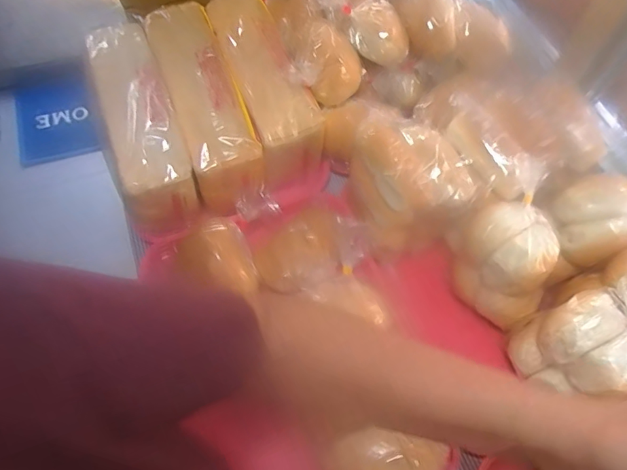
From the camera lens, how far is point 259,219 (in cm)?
66.8

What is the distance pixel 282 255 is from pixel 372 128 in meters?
0.198

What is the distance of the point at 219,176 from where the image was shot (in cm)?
60.1

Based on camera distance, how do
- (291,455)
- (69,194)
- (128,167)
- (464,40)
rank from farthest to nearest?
(69,194), (464,40), (128,167), (291,455)

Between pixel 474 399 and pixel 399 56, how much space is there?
20.94 inches

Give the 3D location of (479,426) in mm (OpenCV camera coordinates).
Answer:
(95, 110, 267)

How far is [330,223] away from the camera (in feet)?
2.022

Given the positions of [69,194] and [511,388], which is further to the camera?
[69,194]

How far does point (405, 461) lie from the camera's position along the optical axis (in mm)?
485

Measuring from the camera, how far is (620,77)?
0.728 m

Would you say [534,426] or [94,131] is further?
[94,131]

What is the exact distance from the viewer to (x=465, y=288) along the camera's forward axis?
0.605 metres

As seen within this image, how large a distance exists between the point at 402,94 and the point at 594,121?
0.264 m

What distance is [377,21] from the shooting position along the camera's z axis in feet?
2.151

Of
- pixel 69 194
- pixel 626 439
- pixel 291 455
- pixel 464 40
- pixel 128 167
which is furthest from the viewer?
pixel 69 194

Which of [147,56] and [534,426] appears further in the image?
[147,56]

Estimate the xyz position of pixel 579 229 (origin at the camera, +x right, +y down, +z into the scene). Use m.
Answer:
(0.311, -0.007, 0.543)

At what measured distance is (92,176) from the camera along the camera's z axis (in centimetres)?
156.4

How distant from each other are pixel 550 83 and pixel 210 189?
1.549 ft

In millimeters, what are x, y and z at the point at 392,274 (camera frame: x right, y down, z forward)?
(120, 60, 703)

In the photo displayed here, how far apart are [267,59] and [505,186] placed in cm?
37.9

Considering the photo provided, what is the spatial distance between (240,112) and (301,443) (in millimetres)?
417

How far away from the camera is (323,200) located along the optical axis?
707 mm
